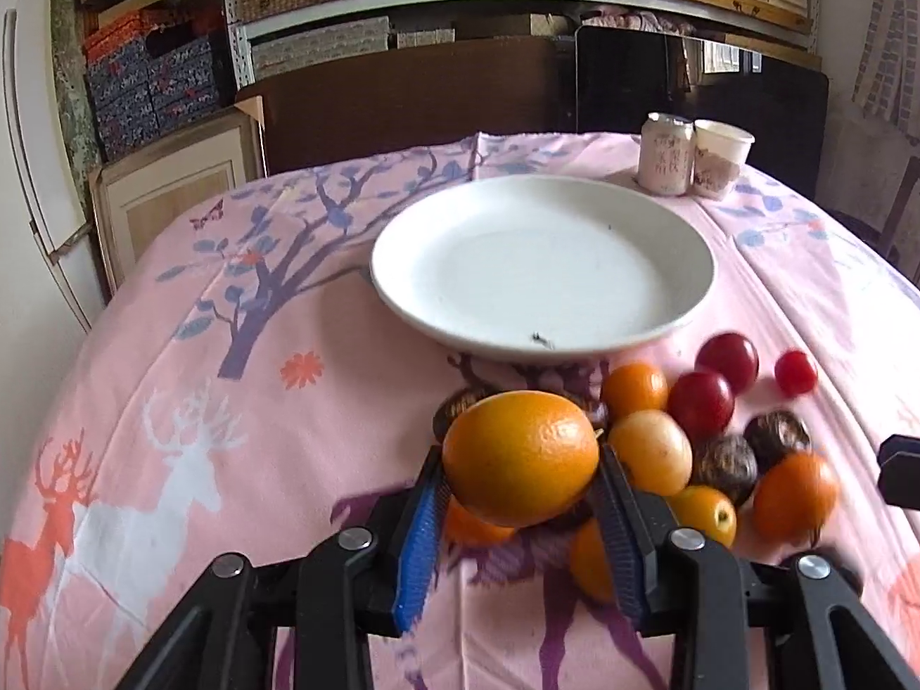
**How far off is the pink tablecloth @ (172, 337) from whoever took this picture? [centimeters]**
27.9 centimeters

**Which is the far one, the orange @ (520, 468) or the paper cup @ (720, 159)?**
the paper cup

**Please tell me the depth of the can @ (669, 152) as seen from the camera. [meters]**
0.423 meters

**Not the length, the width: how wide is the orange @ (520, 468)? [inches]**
1.5 inches

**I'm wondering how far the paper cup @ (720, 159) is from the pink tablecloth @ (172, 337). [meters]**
0.575 meters

